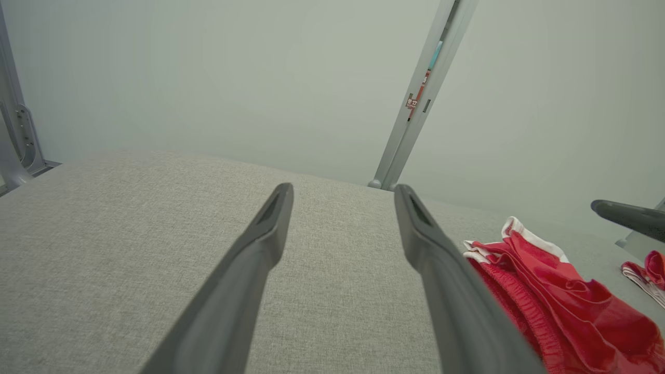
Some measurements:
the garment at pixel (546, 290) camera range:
216 mm
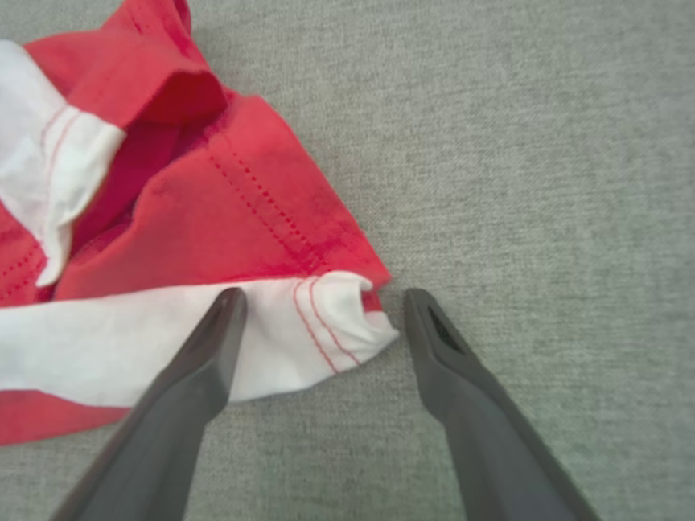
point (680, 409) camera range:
91 mm
